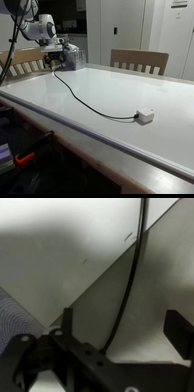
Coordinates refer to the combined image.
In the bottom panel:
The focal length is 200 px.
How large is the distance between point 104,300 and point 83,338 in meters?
0.047

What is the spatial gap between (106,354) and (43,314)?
76 mm

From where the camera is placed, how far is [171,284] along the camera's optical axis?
16.9cm

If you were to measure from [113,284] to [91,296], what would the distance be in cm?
2.2

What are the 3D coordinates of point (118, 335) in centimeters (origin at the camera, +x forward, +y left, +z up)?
(19.3, -2.0, -3.9)

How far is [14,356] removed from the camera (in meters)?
0.093

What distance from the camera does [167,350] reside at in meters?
0.200

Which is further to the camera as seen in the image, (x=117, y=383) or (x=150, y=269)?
(x=150, y=269)

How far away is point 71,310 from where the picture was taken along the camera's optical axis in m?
0.149

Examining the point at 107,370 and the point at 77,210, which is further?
the point at 77,210

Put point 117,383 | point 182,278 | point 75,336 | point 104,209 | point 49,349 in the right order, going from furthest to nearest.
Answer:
point 75,336, point 182,278, point 104,209, point 49,349, point 117,383

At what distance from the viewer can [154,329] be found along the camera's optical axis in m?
0.189

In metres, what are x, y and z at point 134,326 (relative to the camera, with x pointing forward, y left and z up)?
(0.188, -0.035, -0.029)

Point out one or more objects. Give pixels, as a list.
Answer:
- cord (124, 303)

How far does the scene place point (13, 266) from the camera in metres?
0.162

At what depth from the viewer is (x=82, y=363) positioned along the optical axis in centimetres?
8.5

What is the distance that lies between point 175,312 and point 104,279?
60 millimetres

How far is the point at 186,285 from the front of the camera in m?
0.169
